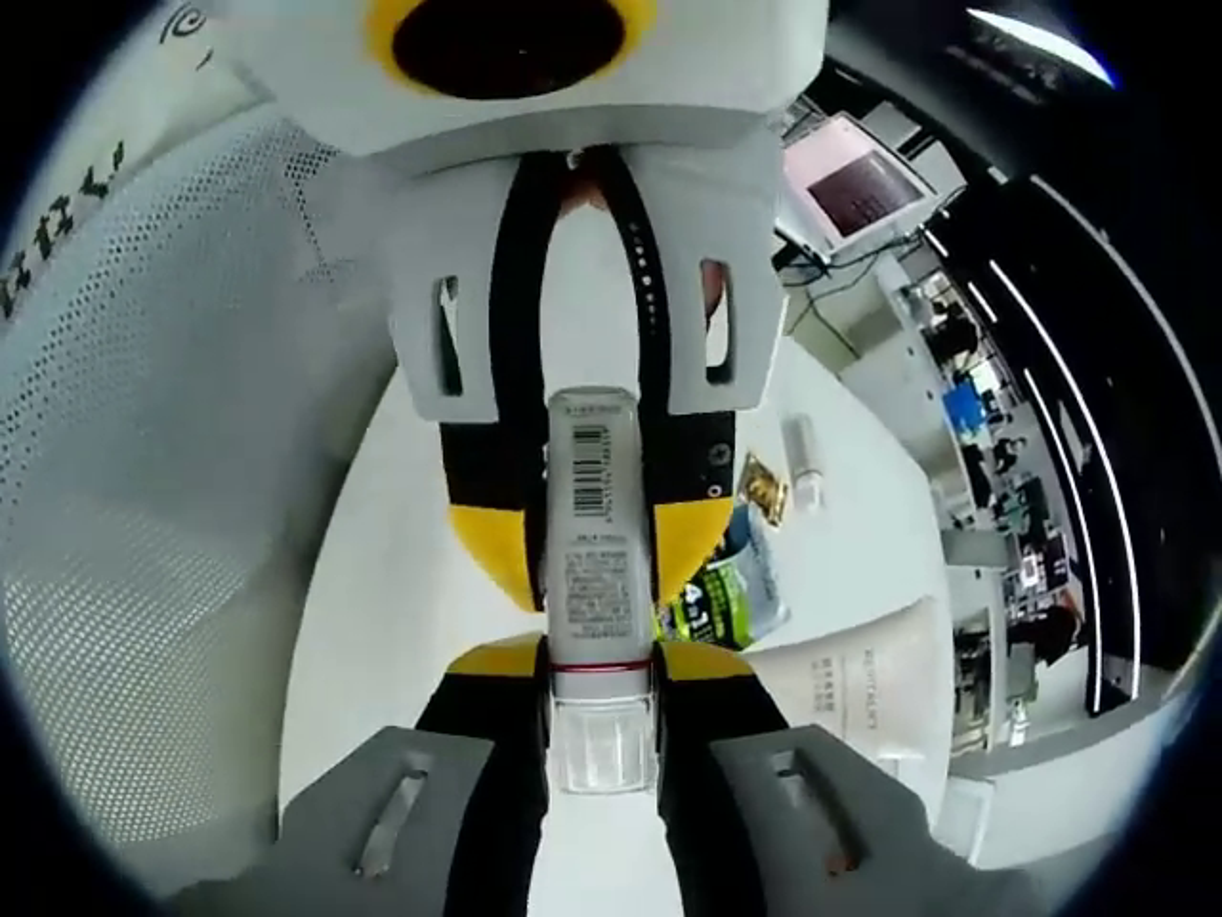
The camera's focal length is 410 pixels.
Set the gripper width for the tube at pixel 596,562: how wide is it? Use a full sentence.
Answer:
A gripper closing on the tube at pixel 596,562 needs an opening of about 2.9 centimeters.
Tell me how far into the scene the tube at pixel 596,562 sits, measured from the camera. Use a full sentence.
Answer:
The tube at pixel 596,562 sits 10.8 centimeters from the camera.
Compute the depth of the barcode label at pixel 592,438 in camera coordinates. Use a full sentence.
Answer:
The estimated depth of the barcode label at pixel 592,438 from the camera is 12.0 centimeters.
